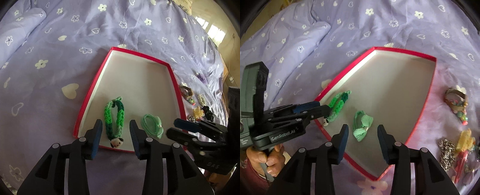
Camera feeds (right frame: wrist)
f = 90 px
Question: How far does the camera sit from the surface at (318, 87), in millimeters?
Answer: 265 millimeters

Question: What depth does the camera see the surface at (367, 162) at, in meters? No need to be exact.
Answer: 0.12 meters

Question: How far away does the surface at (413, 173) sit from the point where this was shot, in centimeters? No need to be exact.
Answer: 9 centimeters

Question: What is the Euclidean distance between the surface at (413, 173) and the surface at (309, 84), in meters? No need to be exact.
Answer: 0.37 meters

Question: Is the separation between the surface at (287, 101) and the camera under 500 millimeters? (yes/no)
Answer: Yes

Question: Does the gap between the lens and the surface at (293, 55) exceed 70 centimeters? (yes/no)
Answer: No

